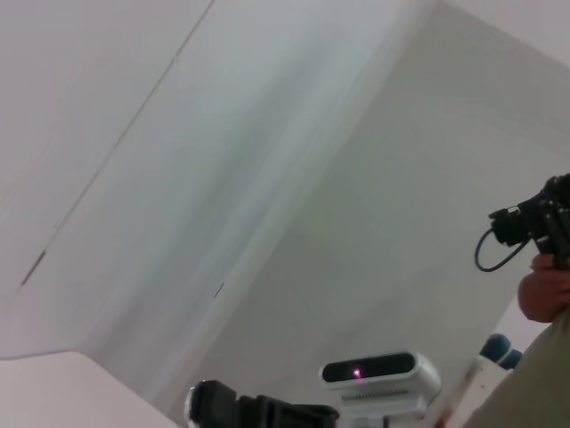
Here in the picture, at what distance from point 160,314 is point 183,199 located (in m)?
0.30

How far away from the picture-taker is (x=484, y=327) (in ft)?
5.16

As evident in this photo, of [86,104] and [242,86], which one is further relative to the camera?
[242,86]

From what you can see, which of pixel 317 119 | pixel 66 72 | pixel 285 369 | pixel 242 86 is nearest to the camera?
pixel 66 72

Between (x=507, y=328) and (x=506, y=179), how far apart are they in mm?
845

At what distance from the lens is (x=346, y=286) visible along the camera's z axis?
5.174 ft

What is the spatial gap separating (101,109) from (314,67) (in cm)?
54.9

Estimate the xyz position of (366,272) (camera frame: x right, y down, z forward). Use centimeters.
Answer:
(25.5, 16.2, 157.9)

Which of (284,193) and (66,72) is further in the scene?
(284,193)

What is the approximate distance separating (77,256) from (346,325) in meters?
1.06

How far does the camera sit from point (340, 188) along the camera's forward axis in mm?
1596

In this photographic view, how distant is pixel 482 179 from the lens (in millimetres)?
1568

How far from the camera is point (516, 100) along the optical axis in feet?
5.15

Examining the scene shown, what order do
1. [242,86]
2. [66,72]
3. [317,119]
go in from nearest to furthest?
[66,72], [242,86], [317,119]

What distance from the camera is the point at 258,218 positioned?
1.24 meters

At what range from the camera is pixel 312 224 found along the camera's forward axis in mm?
1593

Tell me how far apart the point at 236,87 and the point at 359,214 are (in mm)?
905

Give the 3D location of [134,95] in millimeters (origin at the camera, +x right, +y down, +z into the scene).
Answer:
(-147, -123, 555)

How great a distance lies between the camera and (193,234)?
0.93m

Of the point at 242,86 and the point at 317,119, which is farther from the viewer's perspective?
the point at 317,119

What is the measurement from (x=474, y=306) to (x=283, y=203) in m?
0.65

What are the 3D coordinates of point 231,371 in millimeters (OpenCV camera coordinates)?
(-136, 441, 1552)

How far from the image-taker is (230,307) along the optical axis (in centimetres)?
149.7
